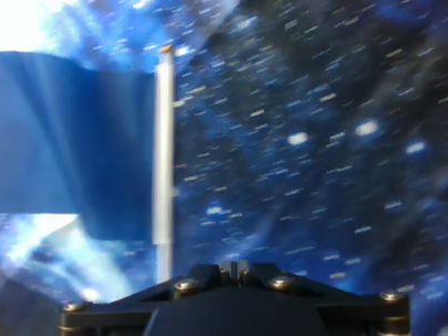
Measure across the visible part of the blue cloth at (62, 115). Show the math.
Real span ≈ 12.8 cm
Edge pixels: (59, 213), (65, 60)
Span in pixels = √((65 − 59)² + (213 − 60)²) = 153 px
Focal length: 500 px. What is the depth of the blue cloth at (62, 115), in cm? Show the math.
Distance from the camera = focal length × real span ÷ span in pixels = 500 × 12.8 ÷ 153 = 41.8 cm
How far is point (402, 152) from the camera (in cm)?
37.7
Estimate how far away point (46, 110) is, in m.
0.390
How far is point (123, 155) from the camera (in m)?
0.407
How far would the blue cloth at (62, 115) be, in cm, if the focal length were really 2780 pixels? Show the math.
Distance from the camera = focal length × real span ÷ span in pixels = 2780 × 12.8 ÷ 153 = 232.6 cm
